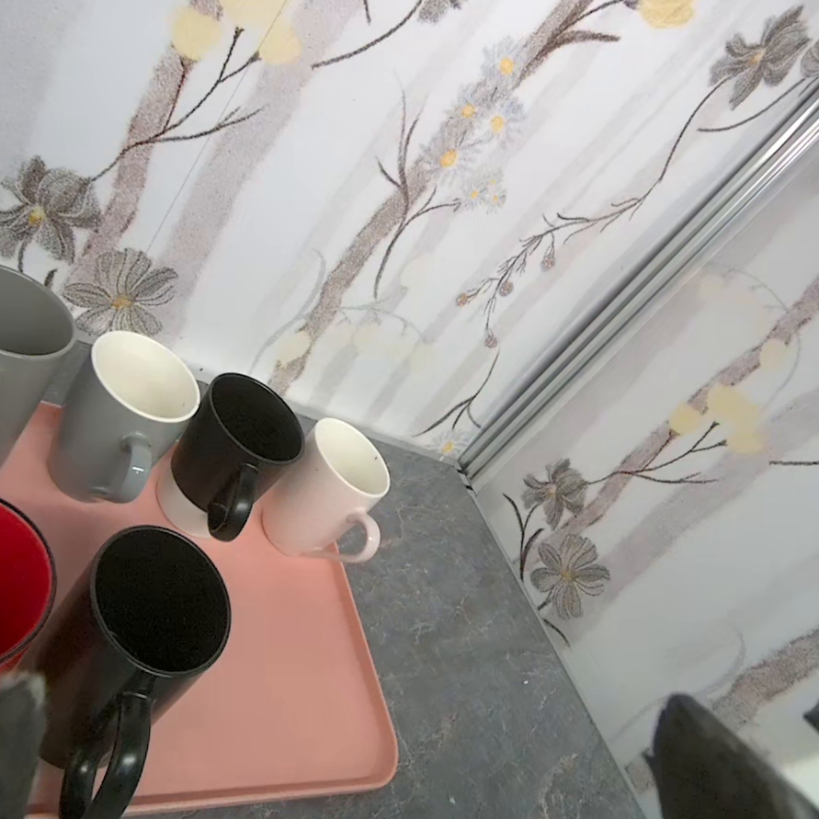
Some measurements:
From the pink tray located at 278,728, in which camera directions and by how much does the cream mug located at 327,491 lie? Left/right, up/down, forward/back please. 3.2 cm right, then 13.9 cm up, then 7.6 cm forward
Using the cream mug as the baseline, is the handle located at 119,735 farther from the camera or closer to it? closer
Which way must the handle move to reach the pink tray located at 278,728, left or right? right
Measured from the handle, is the cream mug up or down in the camera frame? up
Please say whether the cream mug is narrow enough for gripper fingers that open to 14 cm. Return a boolean. true
